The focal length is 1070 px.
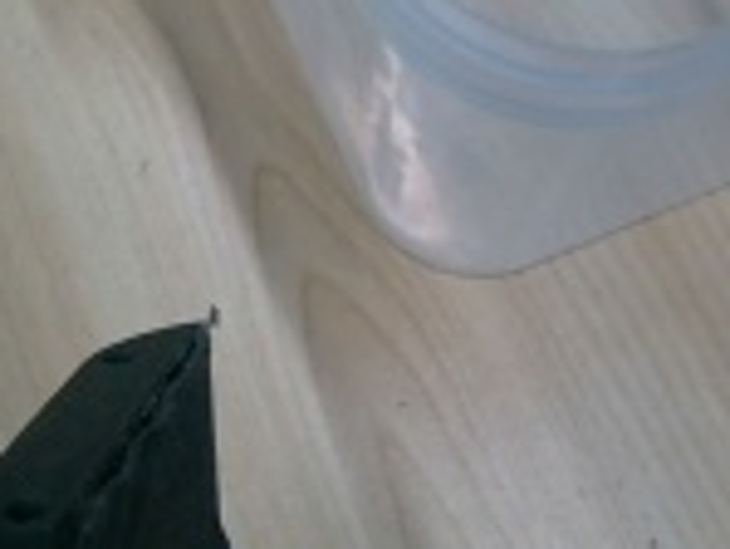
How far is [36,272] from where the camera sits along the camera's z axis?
0.236 meters

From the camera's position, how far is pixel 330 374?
232mm

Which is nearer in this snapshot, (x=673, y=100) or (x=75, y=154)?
(x=673, y=100)

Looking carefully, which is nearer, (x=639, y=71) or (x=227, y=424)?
(x=639, y=71)

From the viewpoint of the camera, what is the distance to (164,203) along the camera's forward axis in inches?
9.53

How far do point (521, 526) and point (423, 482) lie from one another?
0.023 meters

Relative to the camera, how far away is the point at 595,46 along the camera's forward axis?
0.845 feet

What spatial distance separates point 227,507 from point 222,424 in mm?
18

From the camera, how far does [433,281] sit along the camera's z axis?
23.9 centimetres

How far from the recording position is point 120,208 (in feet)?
0.792

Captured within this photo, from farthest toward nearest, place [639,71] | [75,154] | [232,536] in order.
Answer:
1. [75,154]
2. [232,536]
3. [639,71]

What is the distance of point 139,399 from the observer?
0.287 ft

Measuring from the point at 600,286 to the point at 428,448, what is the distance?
0.054 m

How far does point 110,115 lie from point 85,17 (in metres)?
0.026

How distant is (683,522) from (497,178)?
0.087 metres

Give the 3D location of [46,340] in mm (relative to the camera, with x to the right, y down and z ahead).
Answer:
(-67, 14, 232)

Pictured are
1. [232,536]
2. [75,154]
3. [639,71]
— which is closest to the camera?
[639,71]

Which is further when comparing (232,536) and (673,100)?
(232,536)

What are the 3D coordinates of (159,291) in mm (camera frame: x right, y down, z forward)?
(-44, 4, 236)

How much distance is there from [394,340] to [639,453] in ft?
0.194

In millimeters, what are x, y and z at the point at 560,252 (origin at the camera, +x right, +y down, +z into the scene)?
(45, -5, 242)

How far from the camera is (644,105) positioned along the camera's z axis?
0.148m

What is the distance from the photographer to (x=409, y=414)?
0.753ft
